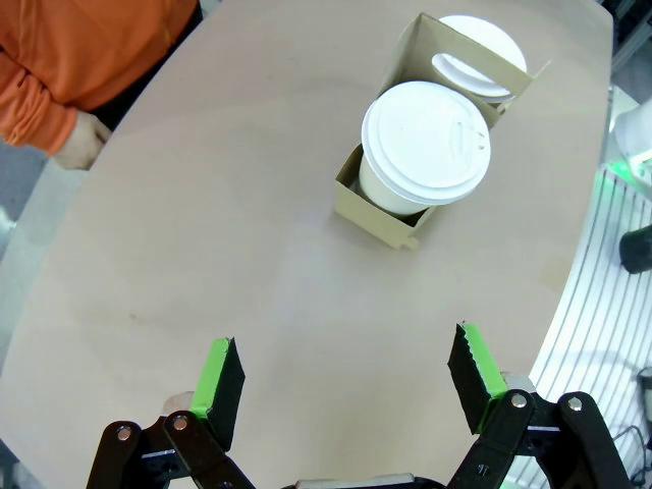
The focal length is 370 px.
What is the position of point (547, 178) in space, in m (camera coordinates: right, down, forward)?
(0.286, -0.092, 0.411)

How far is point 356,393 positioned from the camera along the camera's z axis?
14.44 inches

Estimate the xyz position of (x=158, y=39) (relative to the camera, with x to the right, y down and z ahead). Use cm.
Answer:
(-24.8, -31.3, 44.7)

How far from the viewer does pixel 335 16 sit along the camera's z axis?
0.47 meters

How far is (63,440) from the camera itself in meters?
0.35

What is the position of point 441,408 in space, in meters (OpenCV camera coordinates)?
(0.125, 0.171, 0.361)

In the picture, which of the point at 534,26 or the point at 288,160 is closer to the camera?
the point at 288,160

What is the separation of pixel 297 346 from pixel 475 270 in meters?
0.21

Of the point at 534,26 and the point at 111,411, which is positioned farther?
the point at 534,26

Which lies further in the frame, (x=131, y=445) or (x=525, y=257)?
(x=525, y=257)

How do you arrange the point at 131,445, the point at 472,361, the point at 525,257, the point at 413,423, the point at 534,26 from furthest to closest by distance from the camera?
the point at 534,26 > the point at 525,257 > the point at 413,423 > the point at 472,361 > the point at 131,445

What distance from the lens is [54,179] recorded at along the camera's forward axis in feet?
4.70

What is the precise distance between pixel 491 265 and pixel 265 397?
28.9cm

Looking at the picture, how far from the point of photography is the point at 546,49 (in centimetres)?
45.6

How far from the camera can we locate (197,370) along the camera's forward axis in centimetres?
37.5

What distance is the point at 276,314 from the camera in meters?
0.39

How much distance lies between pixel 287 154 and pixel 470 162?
10.22 inches

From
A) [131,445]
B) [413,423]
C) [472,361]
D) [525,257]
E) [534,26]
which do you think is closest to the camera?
[131,445]

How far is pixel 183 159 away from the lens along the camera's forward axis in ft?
1.39

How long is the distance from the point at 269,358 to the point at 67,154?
0.42 meters

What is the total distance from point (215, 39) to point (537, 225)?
50.8cm

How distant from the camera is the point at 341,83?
441 mm

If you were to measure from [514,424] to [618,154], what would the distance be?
31.24 inches
